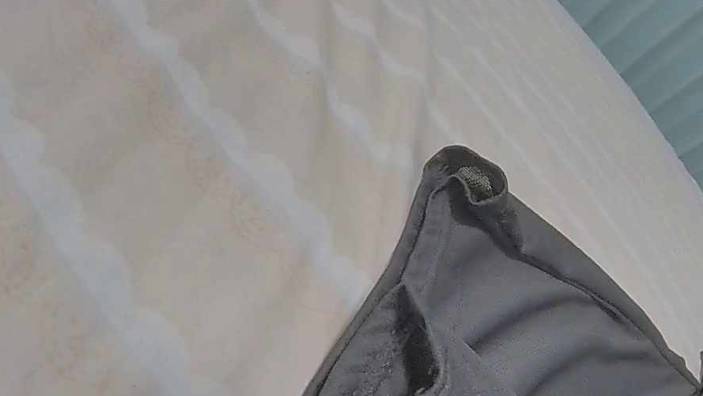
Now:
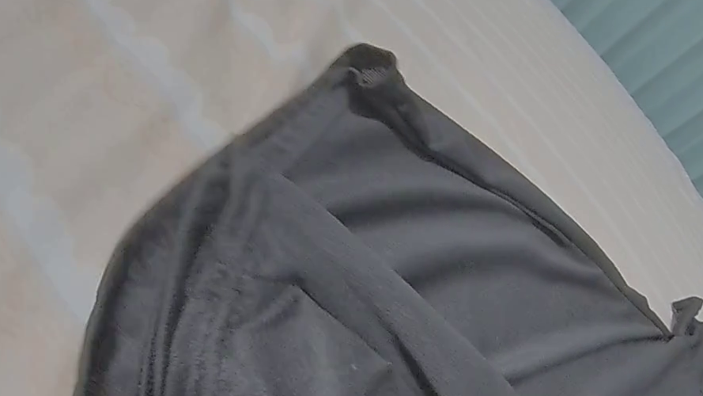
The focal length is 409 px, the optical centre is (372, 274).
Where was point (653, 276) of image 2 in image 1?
[684, 326]
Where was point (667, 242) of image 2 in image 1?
[694, 285]
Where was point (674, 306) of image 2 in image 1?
[702, 356]
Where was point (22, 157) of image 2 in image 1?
[171, 327]
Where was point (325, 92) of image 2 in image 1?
[431, 201]
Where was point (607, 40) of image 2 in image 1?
[629, 58]
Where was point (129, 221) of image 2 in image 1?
[292, 387]
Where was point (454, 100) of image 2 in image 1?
[526, 180]
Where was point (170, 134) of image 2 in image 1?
[309, 278]
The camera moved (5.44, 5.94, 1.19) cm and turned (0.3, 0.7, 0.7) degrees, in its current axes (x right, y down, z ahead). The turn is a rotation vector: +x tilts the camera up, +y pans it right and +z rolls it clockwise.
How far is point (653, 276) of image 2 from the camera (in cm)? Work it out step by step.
Same point in image 1: (684, 326)
Lens distortion: too large to triangulate
Depth by eye ≈ 40.9 cm
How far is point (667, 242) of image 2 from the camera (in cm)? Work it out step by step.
Same point in image 1: (694, 285)
Lens distortion: too large to triangulate
Depth by eye ≈ 51.5 cm
